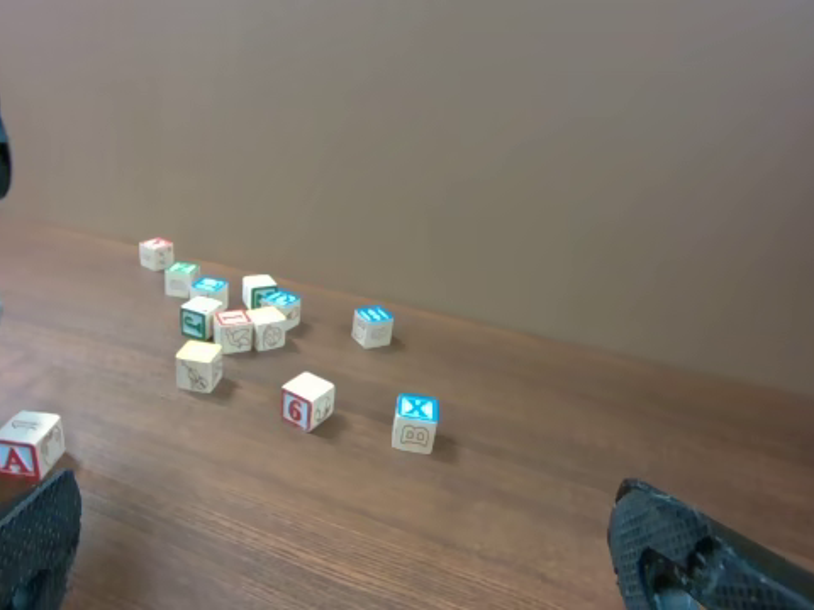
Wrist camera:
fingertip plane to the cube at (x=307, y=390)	27.7 cm
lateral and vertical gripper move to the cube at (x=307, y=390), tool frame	3.0 cm left; 16.0 cm down
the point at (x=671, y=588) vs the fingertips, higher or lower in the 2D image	lower
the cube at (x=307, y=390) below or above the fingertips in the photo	above
